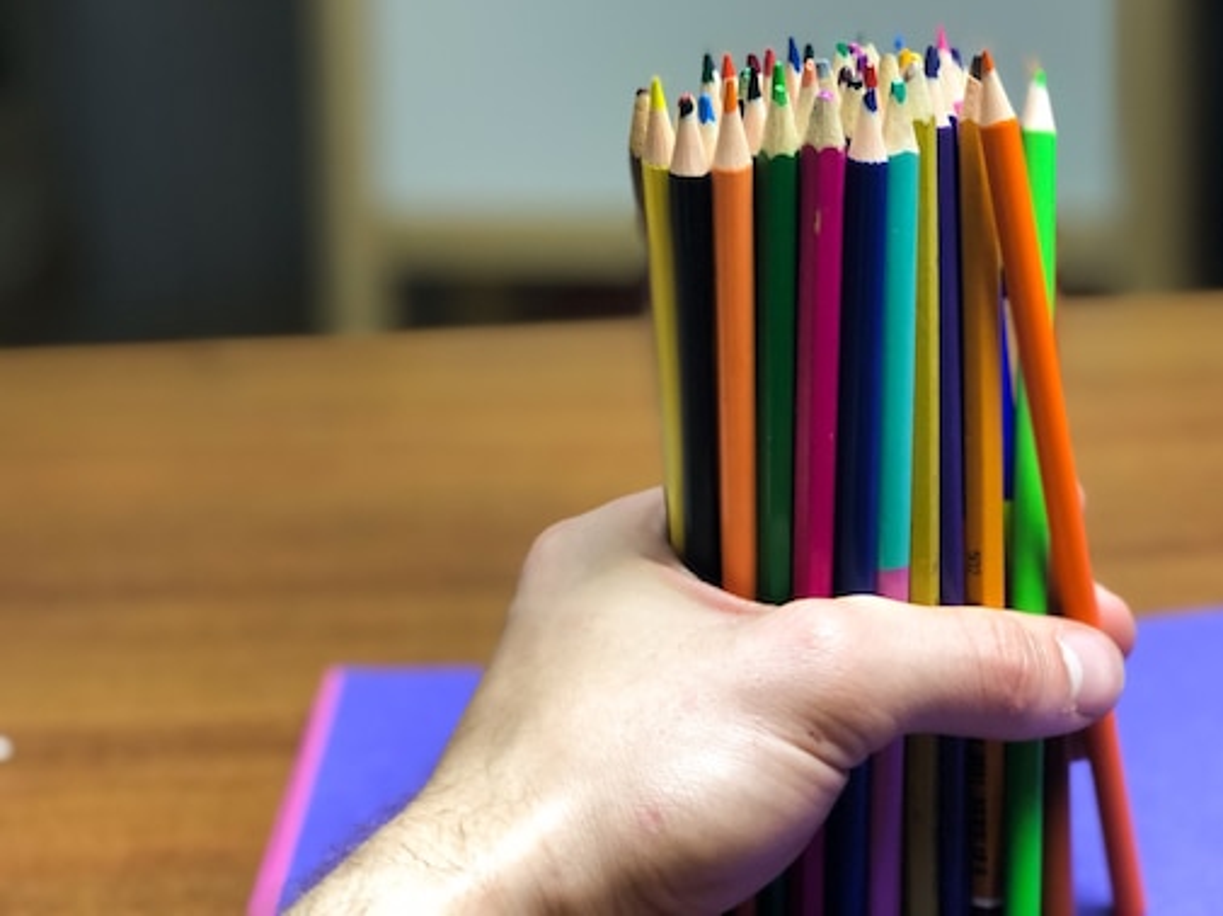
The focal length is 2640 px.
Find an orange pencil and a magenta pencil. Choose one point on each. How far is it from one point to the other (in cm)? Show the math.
Orange pencil: pixel (735, 350), depth ≈ 43.5 cm
Magenta pencil: pixel (819, 345), depth ≈ 43.4 cm
Offset across the image ≈ 1.4 cm
Depth offset = 43.5 − 43.4 = 0.1 cm
Straight-line distance = √(offset across the image² + depth offset²) = √(1.4² + 0.1²) = 1.4 cm
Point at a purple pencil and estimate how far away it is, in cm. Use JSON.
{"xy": [948, 483], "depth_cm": 44.4}
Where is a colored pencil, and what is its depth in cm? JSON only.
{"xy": [982, 464], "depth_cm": 44.4}
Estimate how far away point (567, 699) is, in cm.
44.7
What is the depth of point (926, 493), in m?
0.44
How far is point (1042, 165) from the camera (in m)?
0.44
